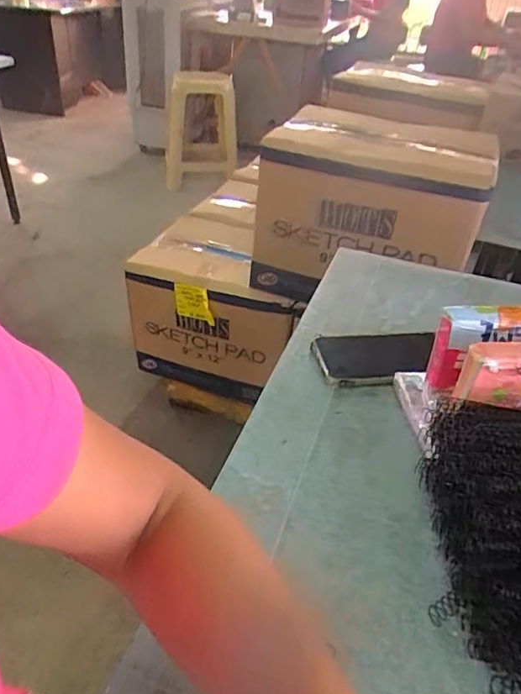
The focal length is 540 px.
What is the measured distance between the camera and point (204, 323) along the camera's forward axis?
1.488 m

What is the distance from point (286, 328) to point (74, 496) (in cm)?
114.2

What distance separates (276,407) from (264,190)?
828 mm

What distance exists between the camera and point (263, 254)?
4.420 ft

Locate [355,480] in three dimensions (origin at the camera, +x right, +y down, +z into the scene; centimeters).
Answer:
(8.1, 11.3, 46.8)

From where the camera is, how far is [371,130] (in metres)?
1.337

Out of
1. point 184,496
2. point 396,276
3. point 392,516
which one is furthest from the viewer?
point 396,276

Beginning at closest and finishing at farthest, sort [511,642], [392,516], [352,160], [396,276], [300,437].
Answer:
[511,642] → [392,516] → [300,437] → [396,276] → [352,160]

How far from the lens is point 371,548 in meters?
0.417

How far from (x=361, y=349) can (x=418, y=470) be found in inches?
6.90

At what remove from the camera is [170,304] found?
151.3 centimetres

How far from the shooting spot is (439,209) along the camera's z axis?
1.138m

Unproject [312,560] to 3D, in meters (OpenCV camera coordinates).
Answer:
(0.038, 0.156, 0.401)

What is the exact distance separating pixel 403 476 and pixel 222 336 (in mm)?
1059

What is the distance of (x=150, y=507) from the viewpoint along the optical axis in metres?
0.279

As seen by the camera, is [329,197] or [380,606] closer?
[380,606]

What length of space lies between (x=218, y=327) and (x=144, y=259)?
0.945 ft

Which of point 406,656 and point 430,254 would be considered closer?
point 406,656

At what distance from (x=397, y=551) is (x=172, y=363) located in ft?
4.086

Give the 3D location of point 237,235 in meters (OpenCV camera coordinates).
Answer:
(-0.070, -0.339, 1.639)

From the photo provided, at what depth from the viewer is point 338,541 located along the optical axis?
416mm

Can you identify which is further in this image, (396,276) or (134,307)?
(134,307)

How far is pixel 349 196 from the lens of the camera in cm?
115.5
